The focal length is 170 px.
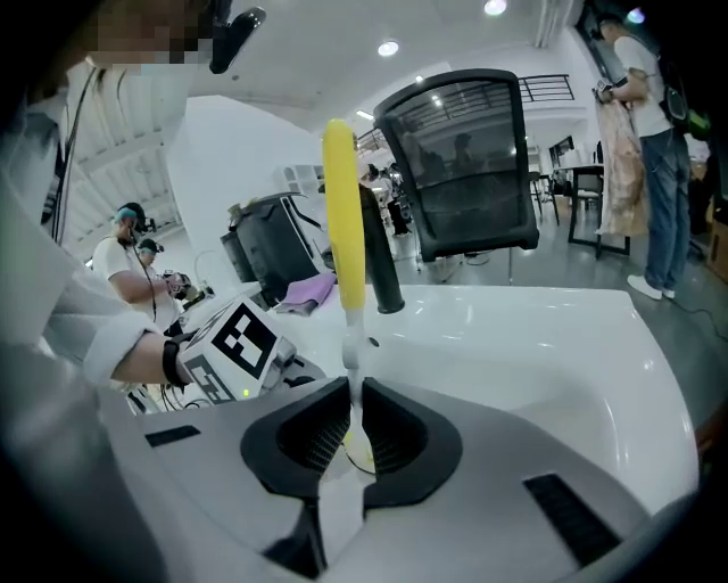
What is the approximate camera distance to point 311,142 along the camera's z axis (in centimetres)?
263.6

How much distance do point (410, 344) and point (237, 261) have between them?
196.6cm

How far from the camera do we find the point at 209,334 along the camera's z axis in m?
0.11

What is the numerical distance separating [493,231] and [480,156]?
26.5cm

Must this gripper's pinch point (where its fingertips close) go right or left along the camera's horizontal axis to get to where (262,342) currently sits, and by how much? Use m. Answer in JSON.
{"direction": "left", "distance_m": 0.093}

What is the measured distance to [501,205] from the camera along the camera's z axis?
0.48 meters

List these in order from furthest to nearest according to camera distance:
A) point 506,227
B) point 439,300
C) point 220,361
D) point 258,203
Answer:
point 258,203 → point 506,227 → point 439,300 → point 220,361

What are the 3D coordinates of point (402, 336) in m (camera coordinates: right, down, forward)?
(0.053, 0.058, 0.226)

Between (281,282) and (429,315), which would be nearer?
(429,315)

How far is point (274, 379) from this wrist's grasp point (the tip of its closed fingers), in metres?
0.11

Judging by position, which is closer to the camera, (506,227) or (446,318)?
(446,318)

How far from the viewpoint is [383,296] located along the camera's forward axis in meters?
0.26

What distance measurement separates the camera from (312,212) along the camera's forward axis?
57.81 inches

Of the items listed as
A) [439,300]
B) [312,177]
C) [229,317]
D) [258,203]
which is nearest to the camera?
[229,317]

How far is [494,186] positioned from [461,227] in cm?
19.5

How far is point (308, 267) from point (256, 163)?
6.616ft

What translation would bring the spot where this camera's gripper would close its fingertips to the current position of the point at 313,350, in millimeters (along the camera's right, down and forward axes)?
(-78, 45, 176)

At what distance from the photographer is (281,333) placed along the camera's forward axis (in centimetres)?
18.2

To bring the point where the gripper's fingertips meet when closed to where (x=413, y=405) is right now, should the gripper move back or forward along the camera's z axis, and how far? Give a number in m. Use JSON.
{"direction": "back", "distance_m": 0.042}

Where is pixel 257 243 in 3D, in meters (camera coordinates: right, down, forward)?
(-0.807, -0.385, 1.179)

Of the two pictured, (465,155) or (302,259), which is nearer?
(465,155)

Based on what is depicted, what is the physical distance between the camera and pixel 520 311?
16.5 centimetres

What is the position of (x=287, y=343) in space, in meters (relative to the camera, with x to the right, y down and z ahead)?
(-0.085, 0.056, 0.180)

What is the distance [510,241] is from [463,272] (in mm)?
850

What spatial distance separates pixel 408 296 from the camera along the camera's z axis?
0.28 meters

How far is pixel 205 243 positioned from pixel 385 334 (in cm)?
221.4

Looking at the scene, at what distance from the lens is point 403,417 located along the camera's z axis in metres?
0.06
